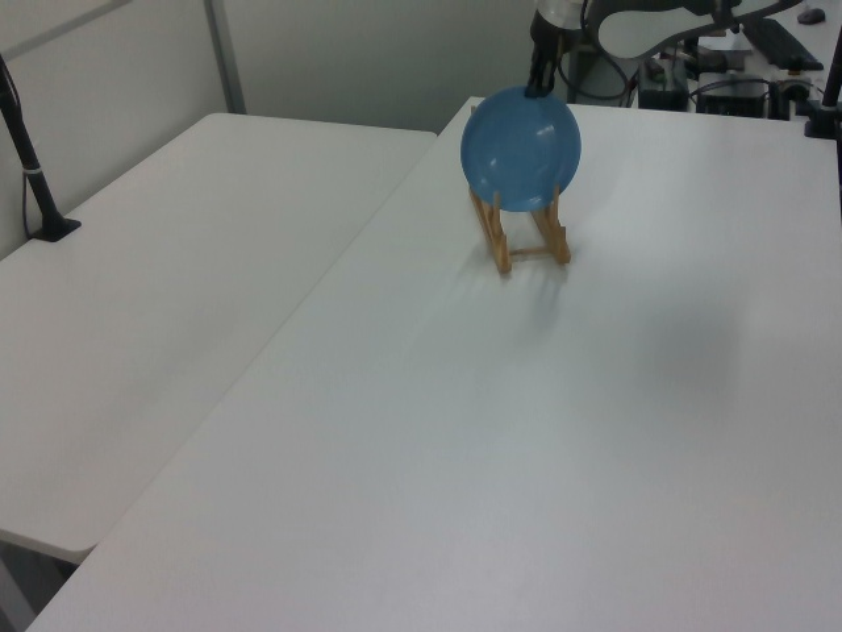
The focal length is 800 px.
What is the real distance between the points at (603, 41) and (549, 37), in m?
0.162
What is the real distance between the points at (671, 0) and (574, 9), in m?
0.175
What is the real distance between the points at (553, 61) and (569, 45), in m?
0.035
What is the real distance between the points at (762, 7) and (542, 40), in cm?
32.8
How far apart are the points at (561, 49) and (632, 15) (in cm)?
20.9
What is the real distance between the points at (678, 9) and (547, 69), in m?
0.275
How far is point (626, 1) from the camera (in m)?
0.954
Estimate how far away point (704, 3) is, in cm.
91.9
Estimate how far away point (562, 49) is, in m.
1.156
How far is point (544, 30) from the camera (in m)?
1.139
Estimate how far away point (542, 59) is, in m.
1.184
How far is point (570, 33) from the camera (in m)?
1.128
